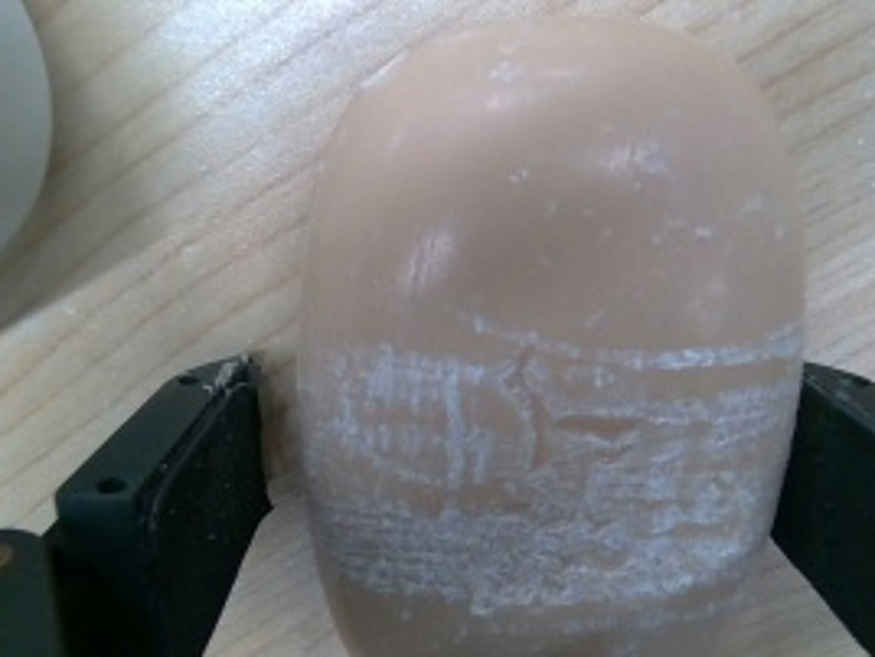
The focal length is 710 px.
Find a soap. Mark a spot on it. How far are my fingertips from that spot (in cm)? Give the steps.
Where the fingertips would meet: at (501, 405), depth ≈ 11.2 cm
Soap: at (546, 377), depth ≈ 6.6 cm
Forward = object depth - fingertip depth = 6.6 - 11.2 = -4.6 cm
Right of the fingertips ≈ 0.0 cm
Down from the fingertips ≈ -0.3 cm
Distance = √(forward² + right² + down²) = √((-4.6)² + 0.0² + (-0.3)²) = 4.6 cm
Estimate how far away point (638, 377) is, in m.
0.067
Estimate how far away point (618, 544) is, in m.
0.072
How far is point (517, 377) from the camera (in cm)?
6.6
